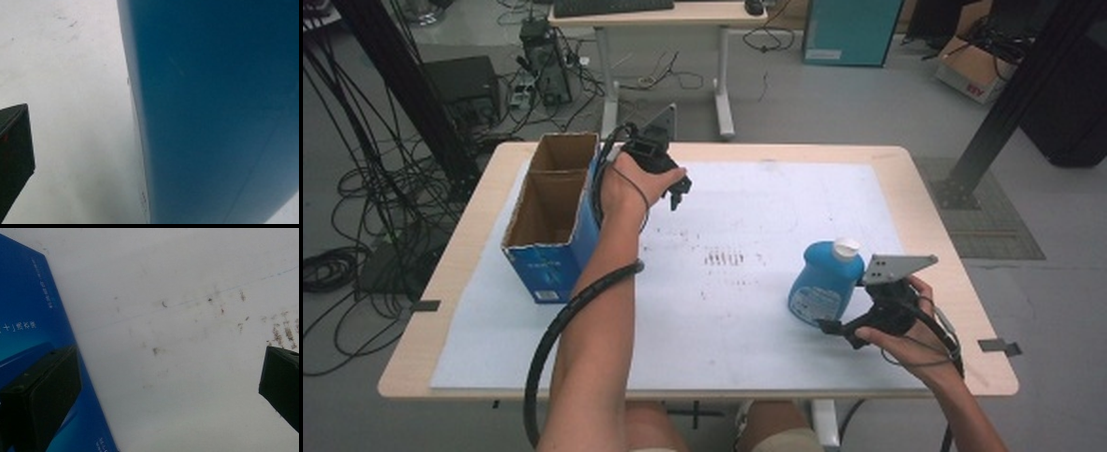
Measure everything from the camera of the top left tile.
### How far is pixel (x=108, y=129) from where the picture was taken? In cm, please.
About 17.8 centimetres.

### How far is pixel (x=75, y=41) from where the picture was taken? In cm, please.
About 21.8 centimetres.

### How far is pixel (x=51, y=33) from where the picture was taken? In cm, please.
About 22.3 centimetres.

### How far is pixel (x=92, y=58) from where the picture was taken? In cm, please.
About 20.9 centimetres.

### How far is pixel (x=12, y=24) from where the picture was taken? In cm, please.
About 22.9 centimetres.

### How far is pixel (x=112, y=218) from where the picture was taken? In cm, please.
About 15.0 centimetres.

